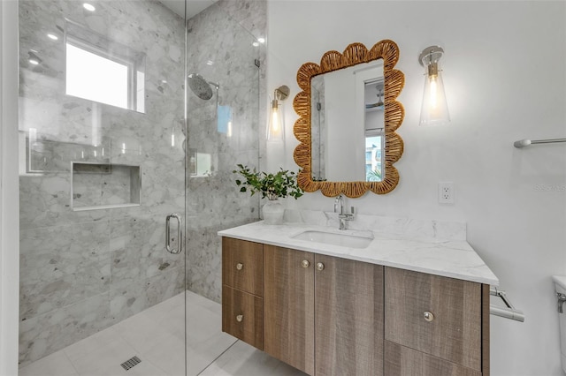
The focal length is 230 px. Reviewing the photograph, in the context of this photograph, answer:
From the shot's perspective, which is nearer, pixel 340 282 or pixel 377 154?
pixel 340 282

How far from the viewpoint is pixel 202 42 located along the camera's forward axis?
1702 mm

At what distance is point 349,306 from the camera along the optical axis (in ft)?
3.31

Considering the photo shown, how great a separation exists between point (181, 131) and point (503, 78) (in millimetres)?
2046

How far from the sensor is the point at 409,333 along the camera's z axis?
0.89 metres

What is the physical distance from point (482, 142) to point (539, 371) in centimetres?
114

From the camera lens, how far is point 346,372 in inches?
40.4

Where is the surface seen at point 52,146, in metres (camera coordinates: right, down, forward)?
(-1.40, -0.25, 1.38)

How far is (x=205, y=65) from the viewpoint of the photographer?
5.51 feet

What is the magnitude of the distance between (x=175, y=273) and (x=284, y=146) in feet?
4.33

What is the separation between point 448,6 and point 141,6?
86.0 inches

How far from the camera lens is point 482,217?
47.1 inches

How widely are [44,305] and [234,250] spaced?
1.23 m

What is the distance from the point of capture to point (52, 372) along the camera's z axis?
1.30 metres

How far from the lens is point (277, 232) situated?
1.41m

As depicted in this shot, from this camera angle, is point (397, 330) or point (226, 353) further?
point (226, 353)

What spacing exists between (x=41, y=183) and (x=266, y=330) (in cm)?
157

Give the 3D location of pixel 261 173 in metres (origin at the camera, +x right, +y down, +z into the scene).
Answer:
(-0.18, -0.12, 1.91)

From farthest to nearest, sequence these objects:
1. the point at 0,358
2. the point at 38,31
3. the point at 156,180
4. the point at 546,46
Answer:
the point at 156,180 → the point at 38,31 → the point at 546,46 → the point at 0,358

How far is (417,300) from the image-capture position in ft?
2.86

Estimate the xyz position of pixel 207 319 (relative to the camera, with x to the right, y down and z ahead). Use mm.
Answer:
(-552, 958, 1659)

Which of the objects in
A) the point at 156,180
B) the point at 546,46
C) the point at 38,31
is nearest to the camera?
the point at 546,46

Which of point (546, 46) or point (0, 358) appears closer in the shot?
point (0, 358)
